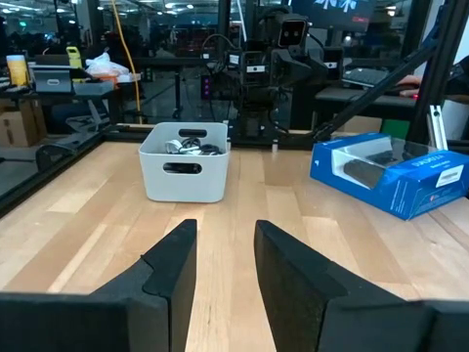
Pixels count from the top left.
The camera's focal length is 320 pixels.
I'd like the distance from the camera to the box at 405,176. A rough figure will do. Say it as you would aloud. Forty-four centimetres.
In order to align with the box at 405,176, should the arm translate left or right? Right.
